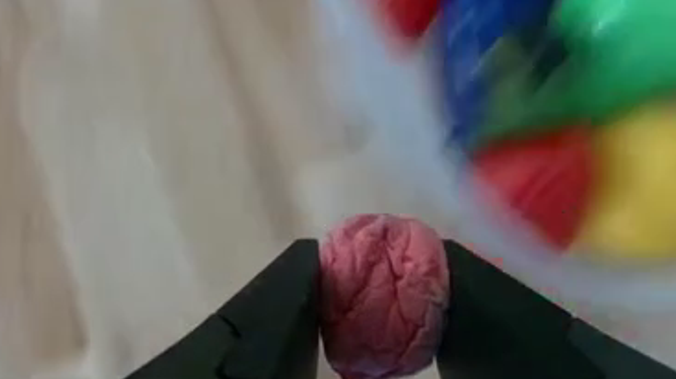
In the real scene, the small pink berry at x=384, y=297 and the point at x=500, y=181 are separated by 6.7 cm, point to point.
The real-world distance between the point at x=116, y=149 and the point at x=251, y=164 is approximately 5.1 cm.
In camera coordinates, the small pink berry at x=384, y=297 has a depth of 9.1 cm.
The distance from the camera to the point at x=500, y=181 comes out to 14.6 cm.
